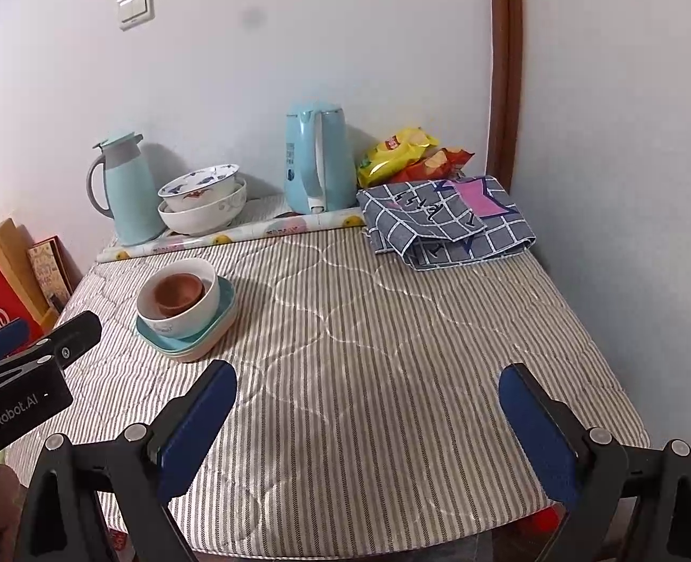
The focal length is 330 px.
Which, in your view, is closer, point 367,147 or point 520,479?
point 520,479

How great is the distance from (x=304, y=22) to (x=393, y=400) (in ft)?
2.29

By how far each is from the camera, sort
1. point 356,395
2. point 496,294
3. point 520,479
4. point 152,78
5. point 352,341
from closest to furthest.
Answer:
1. point 520,479
2. point 356,395
3. point 352,341
4. point 496,294
5. point 152,78

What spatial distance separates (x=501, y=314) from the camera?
0.41 meters

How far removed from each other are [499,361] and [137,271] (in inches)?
25.23

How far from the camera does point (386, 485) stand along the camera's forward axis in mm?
262

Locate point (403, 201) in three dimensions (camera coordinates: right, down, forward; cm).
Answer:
(9.8, -13.6, 54.7)

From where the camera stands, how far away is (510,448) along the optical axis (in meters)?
0.27

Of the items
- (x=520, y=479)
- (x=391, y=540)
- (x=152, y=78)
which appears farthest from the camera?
(x=152, y=78)

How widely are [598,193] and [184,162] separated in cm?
85.9

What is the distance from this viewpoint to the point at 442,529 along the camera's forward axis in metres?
0.22

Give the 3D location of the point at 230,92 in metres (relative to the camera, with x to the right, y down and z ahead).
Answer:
(-0.255, -0.402, 0.595)

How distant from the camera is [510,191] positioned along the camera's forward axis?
0.74m

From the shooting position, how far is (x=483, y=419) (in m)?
0.30

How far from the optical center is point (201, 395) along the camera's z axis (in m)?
0.09

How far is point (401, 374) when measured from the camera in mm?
357

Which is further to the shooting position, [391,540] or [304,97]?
[304,97]

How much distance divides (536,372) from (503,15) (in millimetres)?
714

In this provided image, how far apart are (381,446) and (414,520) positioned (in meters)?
0.08

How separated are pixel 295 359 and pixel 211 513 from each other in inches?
8.20

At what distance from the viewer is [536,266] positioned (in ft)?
1.56

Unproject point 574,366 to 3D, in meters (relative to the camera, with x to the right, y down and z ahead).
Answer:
(0.280, 0.109, 0.325)

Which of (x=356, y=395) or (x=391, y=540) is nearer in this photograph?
(x=391, y=540)
